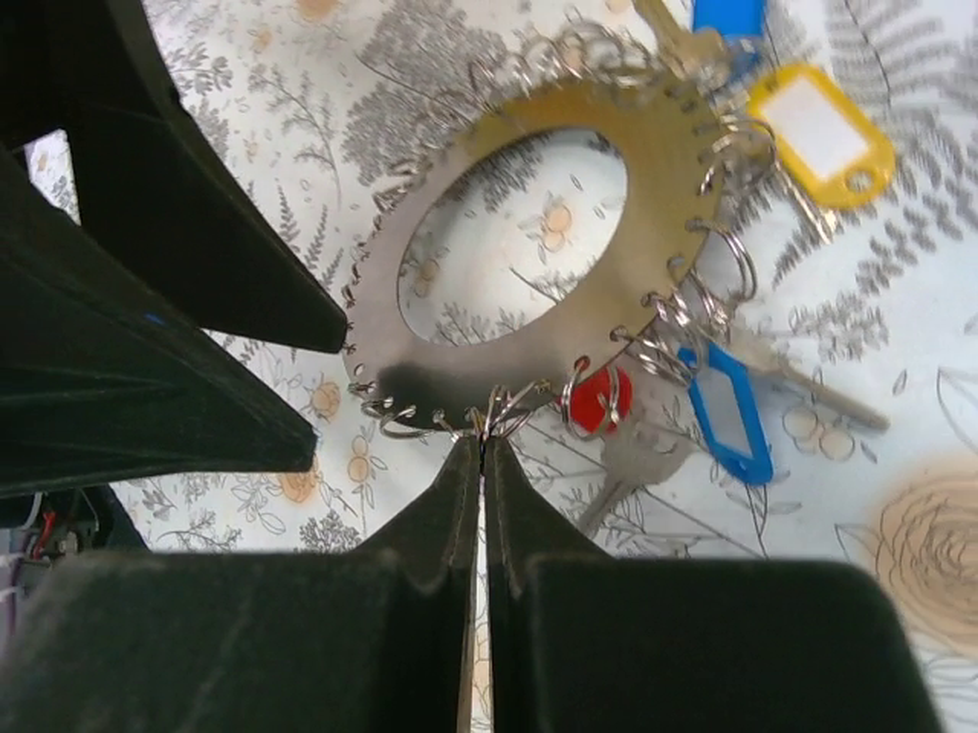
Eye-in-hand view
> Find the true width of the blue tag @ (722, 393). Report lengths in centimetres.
1.7 centimetres
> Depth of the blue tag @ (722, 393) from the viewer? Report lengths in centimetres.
17.4 centimetres
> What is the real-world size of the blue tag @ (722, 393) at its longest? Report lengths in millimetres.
40 millimetres
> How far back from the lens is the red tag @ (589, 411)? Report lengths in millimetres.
184 millimetres
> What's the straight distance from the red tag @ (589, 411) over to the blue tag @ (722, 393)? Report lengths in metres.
0.039 metres
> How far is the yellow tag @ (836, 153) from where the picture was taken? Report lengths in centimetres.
16.4 centimetres
